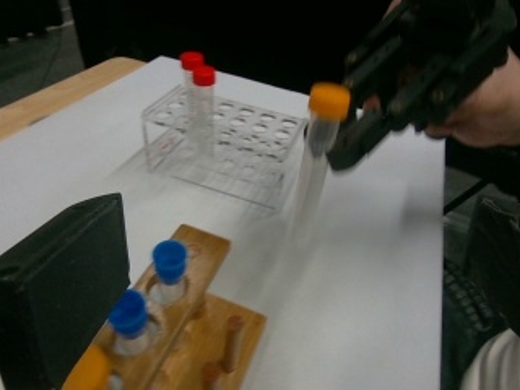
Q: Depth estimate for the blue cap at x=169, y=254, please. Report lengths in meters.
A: 0.165 m
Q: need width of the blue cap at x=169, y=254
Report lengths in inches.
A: 0.5 in
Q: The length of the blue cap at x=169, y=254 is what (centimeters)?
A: 2.0 cm
